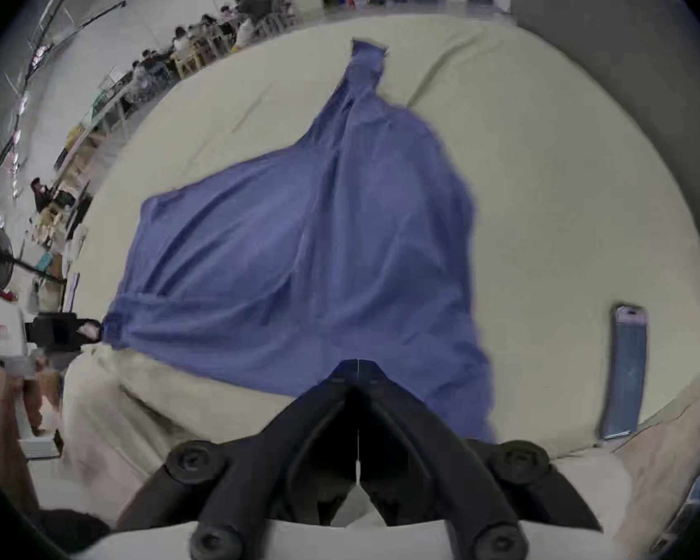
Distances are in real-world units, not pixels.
The distance separating pixel <255, 174> and pixel <222, 79> is roughly 68.8 centimeters.
The camera depth at pixel <384, 88> is 32.5 centimeters.
When pixel <467, 85> and pixel <195, 139> are compared by camera distance, the farther is pixel <195, 139>.
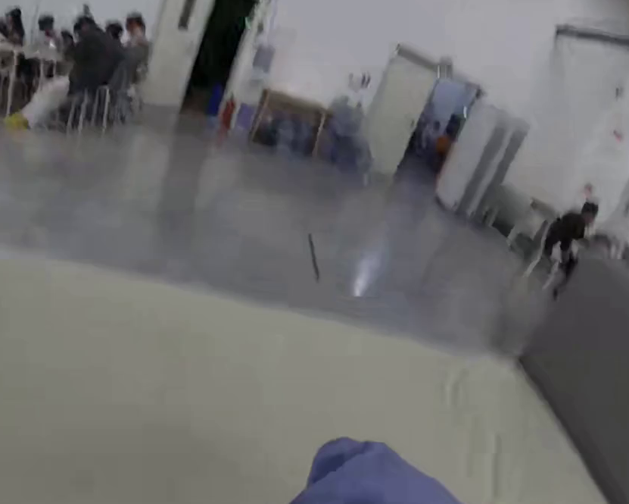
The distance separating pixel <194, 234> and pixel <45, 101> is roughly 262.7 centimeters.
The camera depth at pixel <30, 463> is 49.6 centimeters.
When pixel <434, 77> and pixel <194, 234> are compared by camera distance, the farther is pixel <434, 77>.
